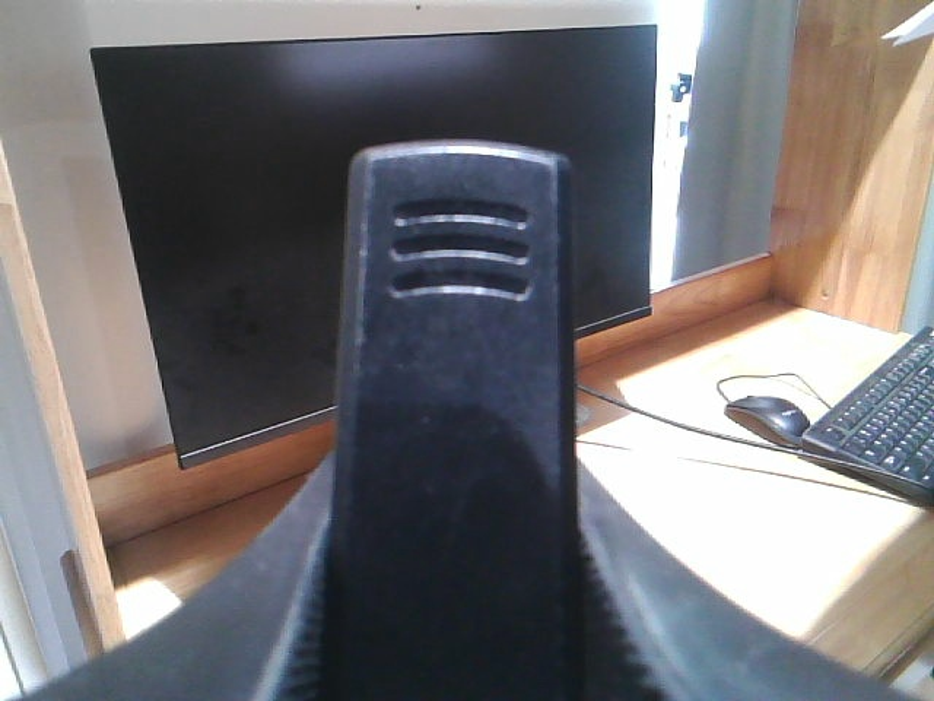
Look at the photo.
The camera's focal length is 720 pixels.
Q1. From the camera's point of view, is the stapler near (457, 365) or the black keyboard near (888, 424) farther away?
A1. the black keyboard

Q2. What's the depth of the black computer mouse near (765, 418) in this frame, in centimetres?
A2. approximately 81.0 cm

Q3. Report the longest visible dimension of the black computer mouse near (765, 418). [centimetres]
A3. approximately 8.3 cm

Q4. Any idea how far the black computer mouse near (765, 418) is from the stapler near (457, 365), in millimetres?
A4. approximately 797 mm

